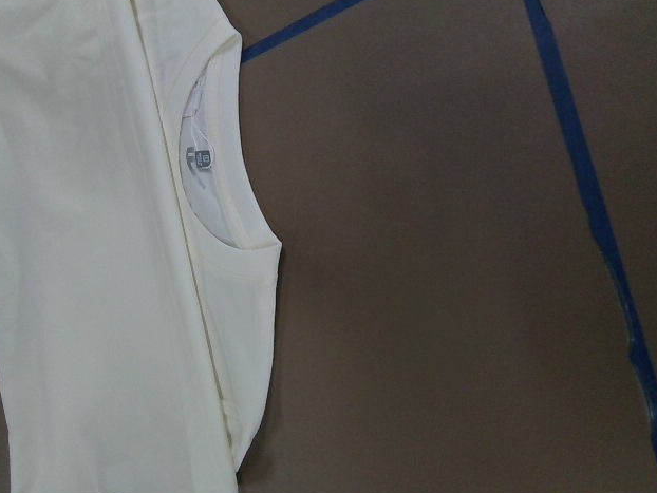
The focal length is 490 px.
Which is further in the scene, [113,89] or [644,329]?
[113,89]

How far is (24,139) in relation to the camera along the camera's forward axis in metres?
0.48

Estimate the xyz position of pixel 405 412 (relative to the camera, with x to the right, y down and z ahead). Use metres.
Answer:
(0.047, 0.102, 0.300)

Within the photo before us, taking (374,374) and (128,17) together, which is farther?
(128,17)

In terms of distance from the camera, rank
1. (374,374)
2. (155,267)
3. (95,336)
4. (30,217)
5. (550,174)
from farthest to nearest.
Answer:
(30,217), (95,336), (155,267), (374,374), (550,174)

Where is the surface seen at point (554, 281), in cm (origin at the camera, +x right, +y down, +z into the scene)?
(12.3, 1.9, 26.6)

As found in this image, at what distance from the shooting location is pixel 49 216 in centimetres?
45.7

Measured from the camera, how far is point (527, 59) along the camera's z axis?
27.7 centimetres

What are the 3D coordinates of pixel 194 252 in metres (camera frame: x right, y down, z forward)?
(-0.103, 0.005, 0.375)

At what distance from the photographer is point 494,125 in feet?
0.93

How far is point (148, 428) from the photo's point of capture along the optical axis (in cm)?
38.8

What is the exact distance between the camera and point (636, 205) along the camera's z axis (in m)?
0.25

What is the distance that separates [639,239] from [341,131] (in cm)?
18.4

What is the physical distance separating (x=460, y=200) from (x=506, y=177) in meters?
0.03

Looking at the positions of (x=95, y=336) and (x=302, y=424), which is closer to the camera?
(x=302, y=424)

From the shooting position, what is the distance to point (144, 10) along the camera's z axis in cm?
41.5

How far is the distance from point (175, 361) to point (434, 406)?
0.660 feet

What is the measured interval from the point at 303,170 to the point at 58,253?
0.26 m

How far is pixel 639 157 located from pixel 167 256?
1.059 ft

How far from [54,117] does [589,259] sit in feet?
1.52

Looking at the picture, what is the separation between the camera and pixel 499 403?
27.6 cm

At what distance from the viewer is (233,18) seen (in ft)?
1.22

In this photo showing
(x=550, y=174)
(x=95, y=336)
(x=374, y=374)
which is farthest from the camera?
(x=95, y=336)
